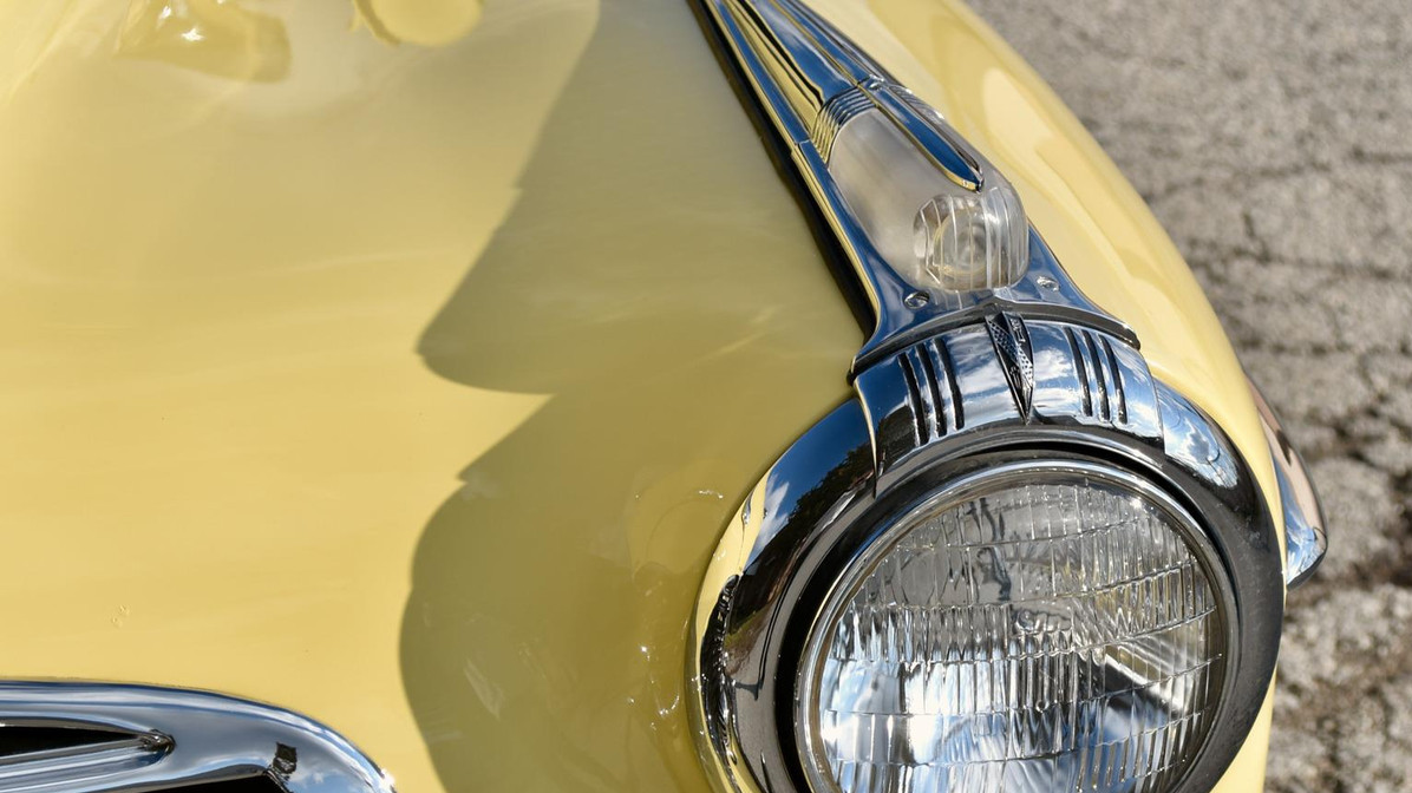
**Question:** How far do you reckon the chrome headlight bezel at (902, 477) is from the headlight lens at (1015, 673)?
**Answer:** Estimated: 0.095 meters.

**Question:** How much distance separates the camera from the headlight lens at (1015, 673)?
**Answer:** It's roughly 0.825 meters from the lens.

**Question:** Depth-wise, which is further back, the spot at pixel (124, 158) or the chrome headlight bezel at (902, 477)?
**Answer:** Farther: the spot at pixel (124, 158)

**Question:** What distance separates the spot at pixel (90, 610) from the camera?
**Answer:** Close to 0.822 meters.

